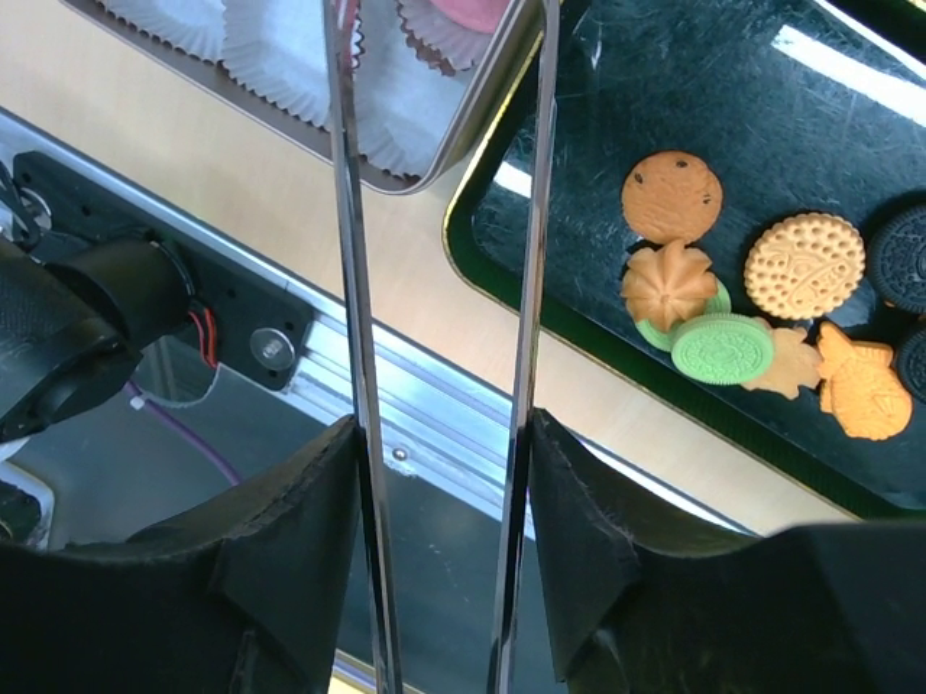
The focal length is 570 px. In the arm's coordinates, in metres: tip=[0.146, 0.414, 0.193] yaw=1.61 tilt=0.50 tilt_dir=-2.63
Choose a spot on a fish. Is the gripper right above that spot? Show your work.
Fish: pixel (865, 393)
Spot straight below the gripper: (531, 259)
Gap right in the picture ≈ 0.159 m
Gap up in the picture ≈ -0.051 m
Picture right, in the arm's axes = (cos(yaw), sin(yaw)) = (cos(1.61), sin(1.61)) = (-0.039, 0.999)
Picture up, in the arm's axes = (-sin(yaw), cos(yaw)) = (-0.999, -0.039)
Move = gap right · picture right + gap up · picture up = 0.159 · (-0.039, 0.999) + (-0.051) · (-0.999, -0.039) = (0.045, 0.161) m
Goal = tip + move = (0.146, 0.414) + (0.045, 0.161) = (0.191, 0.575) m
Distance to move = √(0.045² + 0.161²) = 0.167 m
Lined up (within 0.02 m)? 0.167 ≥ 0.02, so no
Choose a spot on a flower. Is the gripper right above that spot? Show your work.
Flower: pixel (669, 282)
Spot straight below the gripper: (531, 259)
Gap right in the picture ≈ 0.066 m
Gap up in the picture ≈ -0.003 m
Picture right, in the arm's axes = (cos(yaw), sin(yaw)) = (cos(1.61), sin(1.61)) = (-0.039, 0.999)
Picture up, in the arm's axes = (-sin(yaw), cos(yaw)) = (-0.999, -0.039)
Move = gap right · picture right + gap up · picture up = 0.066 · (-0.039, 0.999) + (-0.003) · (-0.999, -0.039) = (0.000, 0.066) m
Goal = tip + move = (0.146, 0.414) + (0.000, 0.066) = (0.146, 0.480) m
Distance to move = √(0.000² + 0.066²) = 0.066 m
Lined up (within 0.02 m)? 0.066 ≥ 0.02, so no
